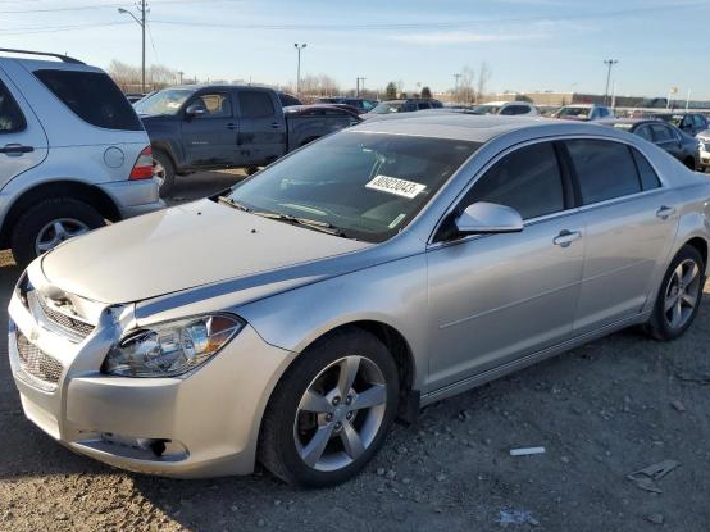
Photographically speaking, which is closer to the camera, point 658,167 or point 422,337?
point 422,337

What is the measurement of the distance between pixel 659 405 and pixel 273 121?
9709mm

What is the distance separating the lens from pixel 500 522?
296 cm

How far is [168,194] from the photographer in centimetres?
1159

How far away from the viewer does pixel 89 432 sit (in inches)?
109

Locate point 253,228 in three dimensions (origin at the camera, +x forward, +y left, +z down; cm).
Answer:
(356, 53, -19)

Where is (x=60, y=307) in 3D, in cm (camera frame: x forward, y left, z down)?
(298, 129, 18)

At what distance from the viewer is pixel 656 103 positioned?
218ft

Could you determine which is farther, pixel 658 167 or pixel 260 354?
pixel 658 167

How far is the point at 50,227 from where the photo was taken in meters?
5.85

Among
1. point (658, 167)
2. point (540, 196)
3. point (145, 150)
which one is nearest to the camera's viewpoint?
point (540, 196)

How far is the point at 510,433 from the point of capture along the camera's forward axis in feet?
12.2

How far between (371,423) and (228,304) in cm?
99

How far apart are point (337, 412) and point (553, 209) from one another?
1.84m

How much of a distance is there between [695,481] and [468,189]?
1849mm

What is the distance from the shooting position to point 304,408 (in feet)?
9.66

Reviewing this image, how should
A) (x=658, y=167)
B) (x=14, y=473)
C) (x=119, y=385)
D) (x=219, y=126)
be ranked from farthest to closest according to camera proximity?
(x=219, y=126) → (x=658, y=167) → (x=14, y=473) → (x=119, y=385)

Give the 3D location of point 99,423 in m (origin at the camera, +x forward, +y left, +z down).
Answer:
(2.70, 1.02, 0.63)

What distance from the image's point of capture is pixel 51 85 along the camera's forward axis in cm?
582

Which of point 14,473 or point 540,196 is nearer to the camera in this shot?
point 14,473

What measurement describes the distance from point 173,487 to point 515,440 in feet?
5.88

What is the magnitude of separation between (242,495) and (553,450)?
164 centimetres

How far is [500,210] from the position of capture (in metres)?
3.39
